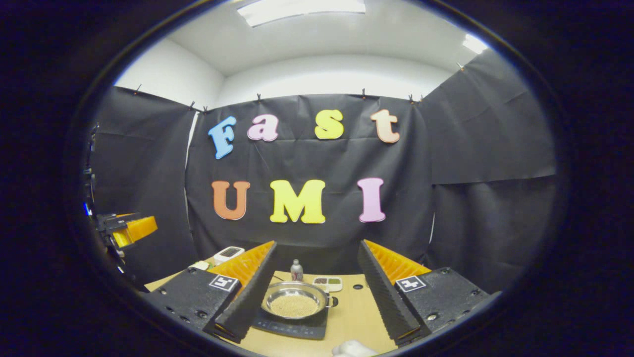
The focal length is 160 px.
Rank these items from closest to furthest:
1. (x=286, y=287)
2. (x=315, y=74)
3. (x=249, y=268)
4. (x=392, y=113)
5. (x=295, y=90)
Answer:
(x=249, y=268) < (x=286, y=287) < (x=392, y=113) < (x=295, y=90) < (x=315, y=74)

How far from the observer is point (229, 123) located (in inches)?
42.88

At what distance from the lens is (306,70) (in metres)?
1.36

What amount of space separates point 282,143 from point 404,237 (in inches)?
42.14

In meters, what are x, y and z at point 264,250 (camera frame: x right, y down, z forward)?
(-0.053, 0.075, 0.136)

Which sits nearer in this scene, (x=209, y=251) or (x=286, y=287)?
(x=286, y=287)

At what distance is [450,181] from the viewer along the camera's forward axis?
2.192ft

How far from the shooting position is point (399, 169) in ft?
2.98

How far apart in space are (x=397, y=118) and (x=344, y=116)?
0.41 metres

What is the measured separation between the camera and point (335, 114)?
3.436 feet

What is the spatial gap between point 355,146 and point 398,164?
12.04 inches

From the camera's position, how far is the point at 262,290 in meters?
0.09

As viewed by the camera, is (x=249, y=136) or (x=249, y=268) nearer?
(x=249, y=268)

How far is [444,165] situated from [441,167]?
31mm

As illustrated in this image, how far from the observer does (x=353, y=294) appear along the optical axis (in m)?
0.57

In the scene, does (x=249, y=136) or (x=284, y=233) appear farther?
(x=249, y=136)

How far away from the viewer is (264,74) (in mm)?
1416

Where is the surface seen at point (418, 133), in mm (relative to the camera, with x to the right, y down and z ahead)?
(723, -400, 933)

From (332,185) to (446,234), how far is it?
802 millimetres

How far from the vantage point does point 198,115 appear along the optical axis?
3.571 ft

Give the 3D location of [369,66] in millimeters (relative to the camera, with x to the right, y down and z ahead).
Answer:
(631, -1618, 1359)

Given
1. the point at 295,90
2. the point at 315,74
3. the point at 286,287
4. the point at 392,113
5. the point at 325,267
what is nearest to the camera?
the point at 286,287

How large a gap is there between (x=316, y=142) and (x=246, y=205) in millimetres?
661
